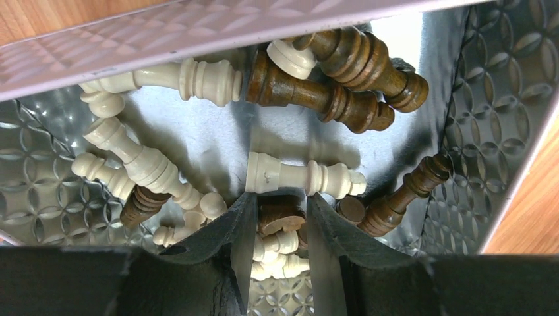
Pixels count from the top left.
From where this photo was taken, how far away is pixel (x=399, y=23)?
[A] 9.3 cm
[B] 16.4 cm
A
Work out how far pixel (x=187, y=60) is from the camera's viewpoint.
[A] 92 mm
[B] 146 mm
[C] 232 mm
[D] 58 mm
A
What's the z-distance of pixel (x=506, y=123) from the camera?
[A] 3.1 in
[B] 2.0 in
A
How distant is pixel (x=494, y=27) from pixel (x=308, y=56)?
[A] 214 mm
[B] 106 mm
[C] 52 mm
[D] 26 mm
C
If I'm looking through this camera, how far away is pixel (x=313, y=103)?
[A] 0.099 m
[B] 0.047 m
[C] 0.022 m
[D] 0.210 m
A
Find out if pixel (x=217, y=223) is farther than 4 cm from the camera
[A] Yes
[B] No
A
